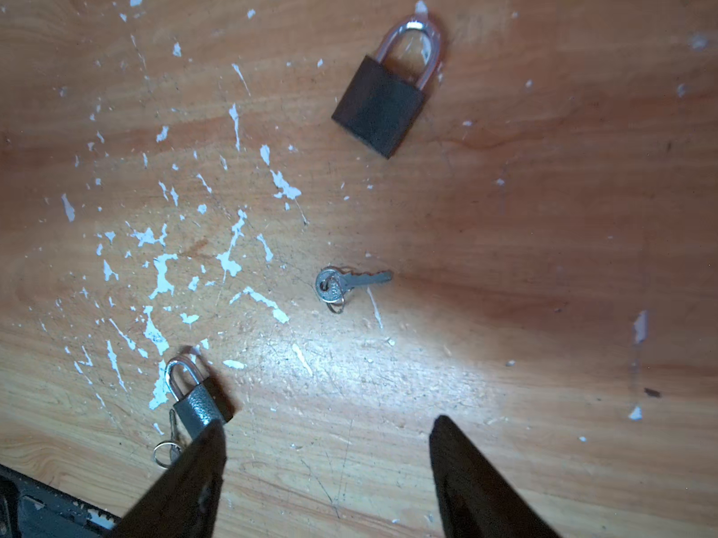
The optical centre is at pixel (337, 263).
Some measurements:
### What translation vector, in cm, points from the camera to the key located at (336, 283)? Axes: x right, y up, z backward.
(0.3, -1.1, -15.6)

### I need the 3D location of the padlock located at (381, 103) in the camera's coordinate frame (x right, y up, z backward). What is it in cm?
(2.2, 6.3, -13.0)

